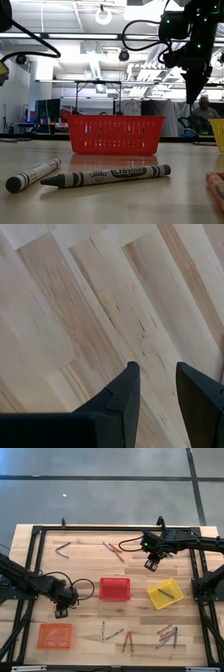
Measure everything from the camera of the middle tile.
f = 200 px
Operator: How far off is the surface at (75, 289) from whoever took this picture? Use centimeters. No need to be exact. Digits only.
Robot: 21
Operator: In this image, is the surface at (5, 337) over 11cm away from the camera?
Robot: yes
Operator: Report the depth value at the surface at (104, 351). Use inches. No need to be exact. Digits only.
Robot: 8
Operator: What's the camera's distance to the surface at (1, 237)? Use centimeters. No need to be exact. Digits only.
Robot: 20
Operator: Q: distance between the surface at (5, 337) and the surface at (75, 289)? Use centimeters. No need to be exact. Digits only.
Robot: 8
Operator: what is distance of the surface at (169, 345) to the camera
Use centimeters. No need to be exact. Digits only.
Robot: 21
